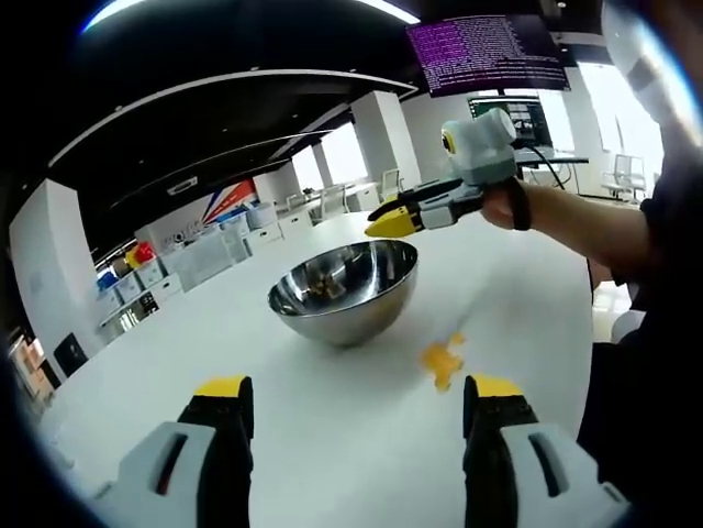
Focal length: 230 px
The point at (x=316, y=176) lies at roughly 588 centimetres from the camera.
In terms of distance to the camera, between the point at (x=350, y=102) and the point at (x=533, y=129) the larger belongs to the point at (x=350, y=102).
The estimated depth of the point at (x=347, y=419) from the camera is 19 centimetres.
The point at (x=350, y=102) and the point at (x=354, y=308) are 504 centimetres apart.
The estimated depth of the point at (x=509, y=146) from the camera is 18 centimetres.
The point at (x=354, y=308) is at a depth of 21 centimetres.
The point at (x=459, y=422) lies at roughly 15 centimetres from the camera.
